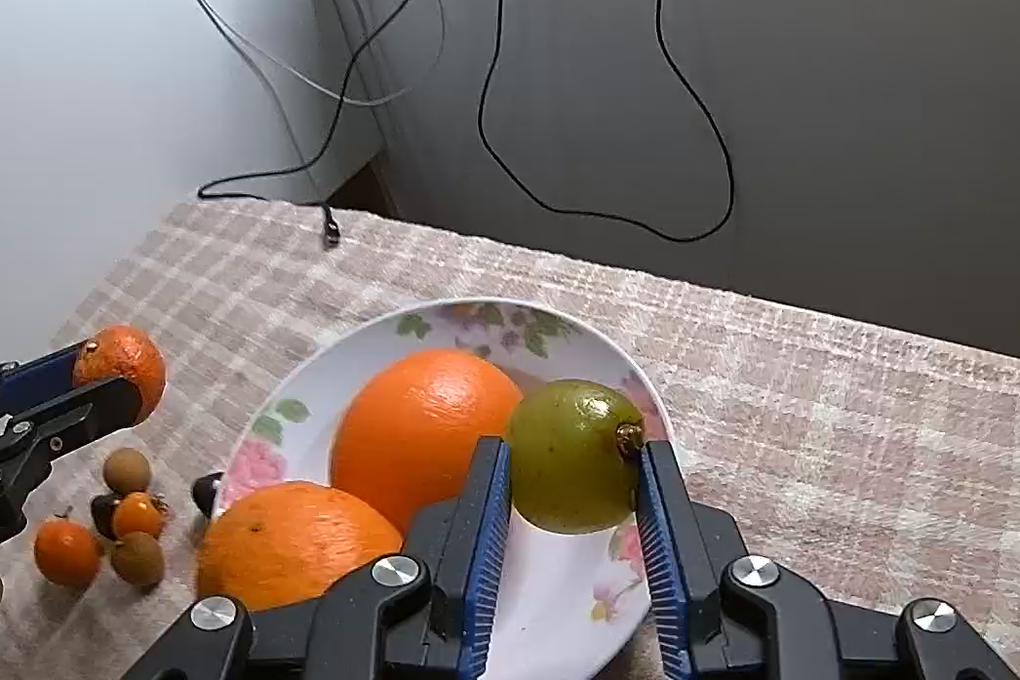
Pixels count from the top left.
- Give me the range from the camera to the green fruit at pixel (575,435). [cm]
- about 11.6 centimeters
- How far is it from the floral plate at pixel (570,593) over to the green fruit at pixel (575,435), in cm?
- about 9.2 centimeters
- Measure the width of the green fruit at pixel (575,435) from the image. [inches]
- about 1.0 inches
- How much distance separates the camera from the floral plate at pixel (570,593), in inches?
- about 7.0 inches
